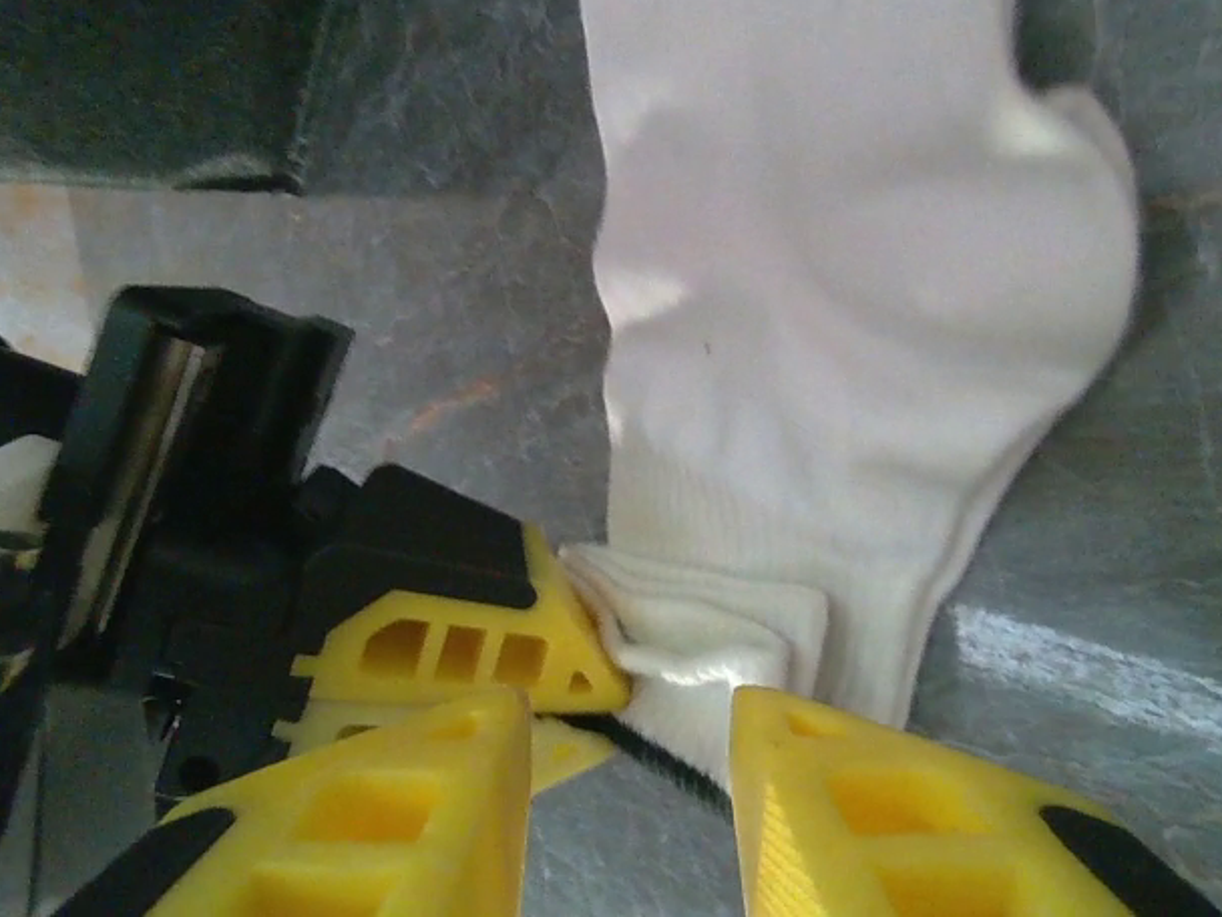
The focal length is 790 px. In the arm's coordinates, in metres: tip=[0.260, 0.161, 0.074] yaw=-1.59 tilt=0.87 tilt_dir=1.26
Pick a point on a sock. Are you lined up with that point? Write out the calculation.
Sock: at (869, 248)
Going straight down, the gripper lands at: (878, 594)
Offset right in the picture: about -0.006 m
Offset up in the picture: about 0.055 m
Picture right, in the arm's axes = (cos(yaw), sin(yaw)) = (cos(-1.59), sin(-1.59)) = (-0.019, -1.000)
Picture up, in the arm's axes = (-sin(yaw), cos(yaw)) = (1.000, -0.019)
Move = offset right * picture right + offset up * picture up = -0.006 * (-0.019, -1.000) + 0.055 * (1.000, -0.019) = (0.055, 0.005) m
New position = tip + move = (0.260, 0.161) + (0.055, 0.005) = (0.315, 0.166) m
Distance to move = sqrt(0.055^2 + 0.005^2) = 0.055 m
Lined up (within 0.02 m)? 0.055 >= 0.02, so no
